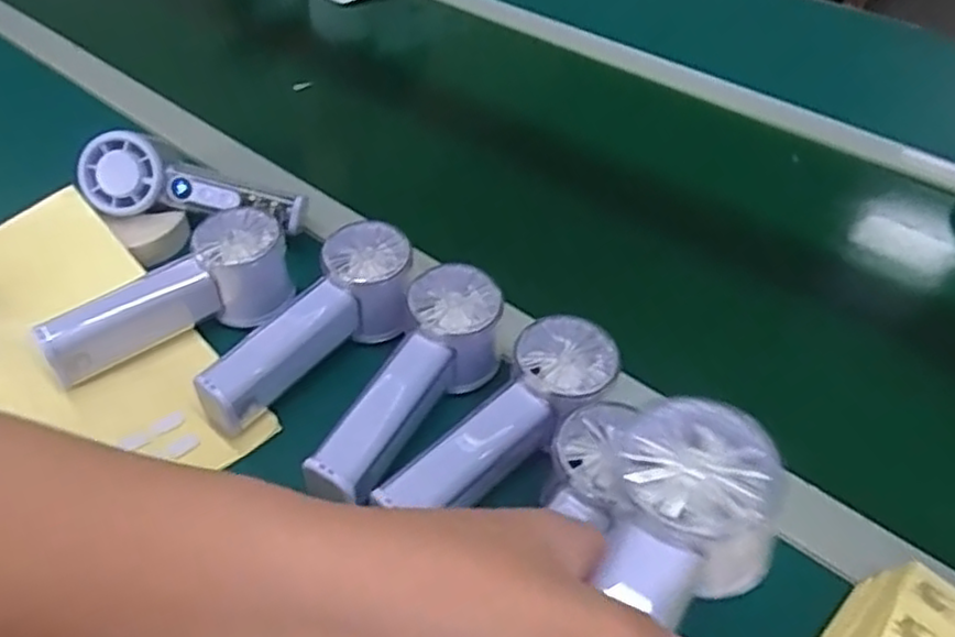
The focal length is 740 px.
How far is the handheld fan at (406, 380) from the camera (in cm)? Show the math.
Opposite edges: (486, 273), (348, 502)
Real size ≈ 15.3 cm
Size in the image = √((486 − 348)² + (502 − 273)²) = 267 px
Depth = focal length × real size / size in the image = 740 × 15.3 / 267 = 42.4 cm
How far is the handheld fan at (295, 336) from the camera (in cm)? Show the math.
Opposite edges: (408, 238), (223, 435)
Real size ≈ 16.2 cm
Size in the image = √((408 − 223)² + (435 − 238)²) = 270 px
Depth = focal length × real size / size in the image = 740 × 16.2 / 270 = 44.4 cm
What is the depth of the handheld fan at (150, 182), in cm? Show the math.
Opposite edges: (77, 162), (302, 218)
Real size ≈ 16.7 cm
Size in the image = √((302 − 77)² + (218 − 162)²) = 232 px
Depth = focal length × real size / size in the image = 740 × 16.7 / 232 = 53.3 cm
